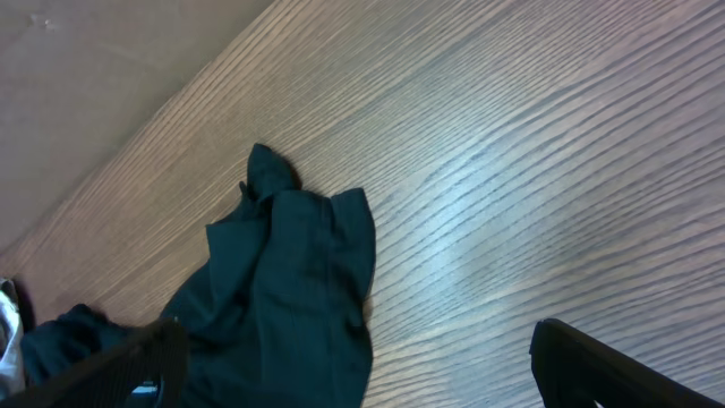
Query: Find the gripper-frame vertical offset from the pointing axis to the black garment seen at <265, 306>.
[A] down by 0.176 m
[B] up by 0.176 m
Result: A
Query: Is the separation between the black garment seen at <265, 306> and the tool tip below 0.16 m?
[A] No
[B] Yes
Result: A
